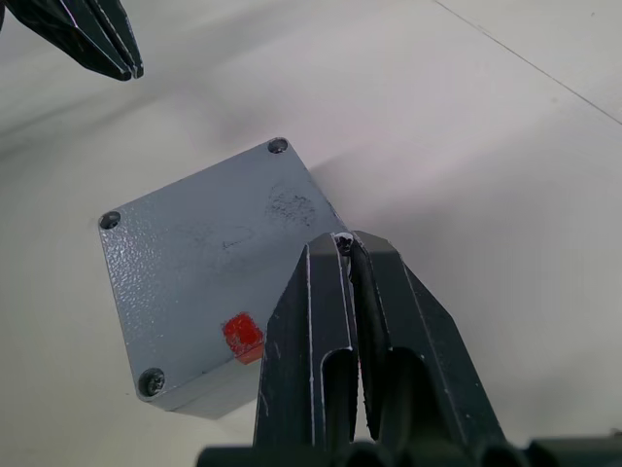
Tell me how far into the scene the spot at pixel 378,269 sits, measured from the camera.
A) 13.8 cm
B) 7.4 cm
B)

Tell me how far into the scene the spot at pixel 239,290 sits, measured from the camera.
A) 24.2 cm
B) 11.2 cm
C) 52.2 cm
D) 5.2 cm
B)

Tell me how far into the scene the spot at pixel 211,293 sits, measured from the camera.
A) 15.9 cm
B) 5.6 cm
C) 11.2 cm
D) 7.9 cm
C)

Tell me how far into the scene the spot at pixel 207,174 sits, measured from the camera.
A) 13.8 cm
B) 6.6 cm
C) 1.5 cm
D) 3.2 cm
A)

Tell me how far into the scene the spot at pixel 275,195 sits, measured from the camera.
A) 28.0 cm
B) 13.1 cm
B)

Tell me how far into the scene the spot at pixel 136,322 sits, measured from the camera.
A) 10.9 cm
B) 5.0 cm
A)

